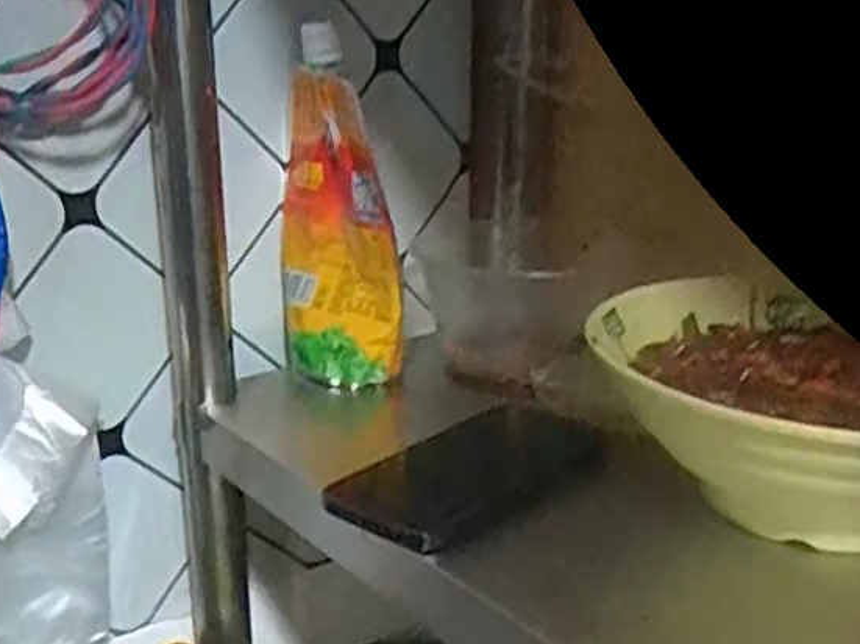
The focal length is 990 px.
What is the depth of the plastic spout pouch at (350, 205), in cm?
61.7
